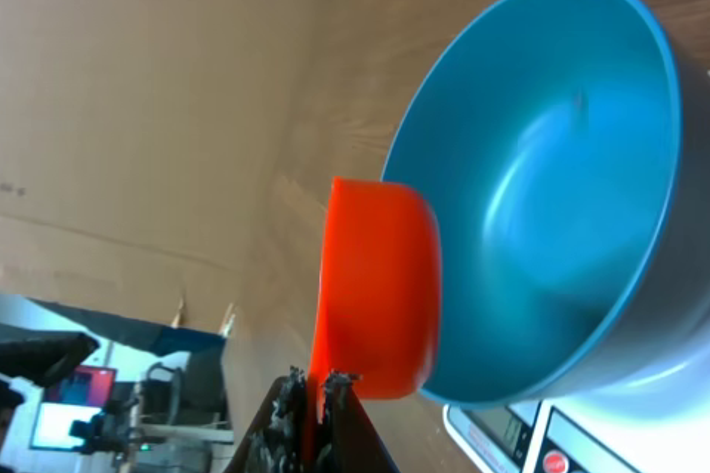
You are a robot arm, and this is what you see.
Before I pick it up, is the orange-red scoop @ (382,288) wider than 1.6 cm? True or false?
true

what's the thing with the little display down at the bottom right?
a digital scale

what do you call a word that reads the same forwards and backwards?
it's called a palindrome.

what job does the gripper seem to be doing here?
scooping or pouring with a scoop at a bowl

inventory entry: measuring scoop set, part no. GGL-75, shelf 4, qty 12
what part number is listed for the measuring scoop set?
the part number listed is GGL-75.

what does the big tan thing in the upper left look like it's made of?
it looks like it's made of cardboard.

